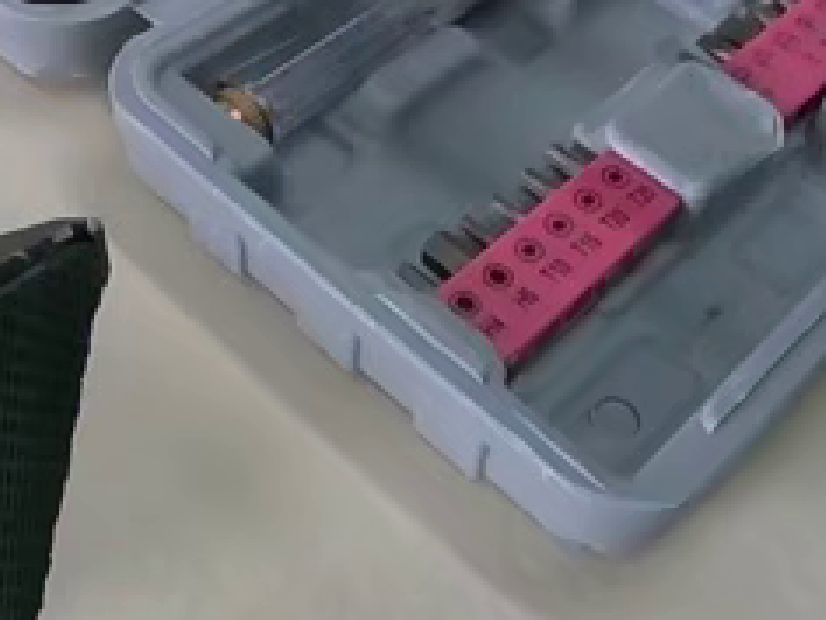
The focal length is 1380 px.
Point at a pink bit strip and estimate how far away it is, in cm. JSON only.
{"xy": [579, 243], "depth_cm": 21.8}
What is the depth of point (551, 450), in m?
0.187
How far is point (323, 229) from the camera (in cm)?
22.5
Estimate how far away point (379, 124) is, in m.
0.243
